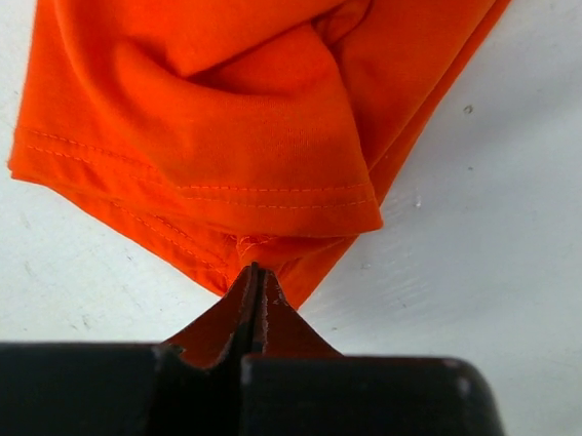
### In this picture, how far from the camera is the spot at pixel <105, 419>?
2.9 centimetres

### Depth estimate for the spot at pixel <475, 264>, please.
17.4 centimetres

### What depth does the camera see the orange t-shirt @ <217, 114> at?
13.1 centimetres

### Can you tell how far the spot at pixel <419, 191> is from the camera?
16.5 centimetres

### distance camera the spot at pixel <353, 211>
14.2 centimetres

